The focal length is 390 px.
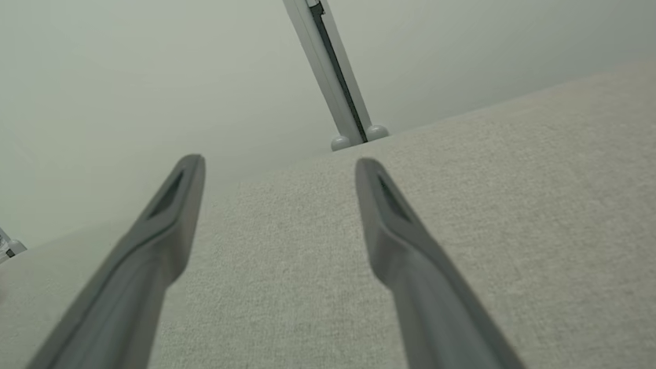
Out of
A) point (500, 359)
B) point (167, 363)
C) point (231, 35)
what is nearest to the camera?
point (500, 359)

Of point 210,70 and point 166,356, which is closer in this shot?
point 166,356

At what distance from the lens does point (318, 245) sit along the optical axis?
30.8 centimetres

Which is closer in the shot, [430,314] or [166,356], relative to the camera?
[430,314]

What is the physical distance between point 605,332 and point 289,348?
0.162 m

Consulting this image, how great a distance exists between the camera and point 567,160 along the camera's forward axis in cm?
29.2

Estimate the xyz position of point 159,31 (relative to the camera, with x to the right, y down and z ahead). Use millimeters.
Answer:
(-302, -273, 638)

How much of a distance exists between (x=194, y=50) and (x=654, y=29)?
0.734m

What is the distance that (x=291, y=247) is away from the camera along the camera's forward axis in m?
0.318

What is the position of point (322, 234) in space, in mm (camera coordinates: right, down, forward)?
(-5, 39, 318)

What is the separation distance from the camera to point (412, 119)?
0.706 m

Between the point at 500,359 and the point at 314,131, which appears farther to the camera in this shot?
the point at 314,131

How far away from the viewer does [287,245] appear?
32.2 cm

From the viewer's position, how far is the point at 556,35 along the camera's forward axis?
0.608m

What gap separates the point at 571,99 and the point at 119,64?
709 mm

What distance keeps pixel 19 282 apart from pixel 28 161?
501 millimetres

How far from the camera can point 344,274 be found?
275mm

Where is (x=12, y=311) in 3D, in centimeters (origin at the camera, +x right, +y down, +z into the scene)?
(-35.9, 14.7, 40.7)

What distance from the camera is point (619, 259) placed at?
0.720 feet

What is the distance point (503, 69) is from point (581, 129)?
0.366m

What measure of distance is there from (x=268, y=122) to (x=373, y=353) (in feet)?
1.858

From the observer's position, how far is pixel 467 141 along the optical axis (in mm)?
363

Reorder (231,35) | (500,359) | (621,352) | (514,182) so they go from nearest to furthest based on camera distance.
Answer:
(500,359)
(621,352)
(514,182)
(231,35)
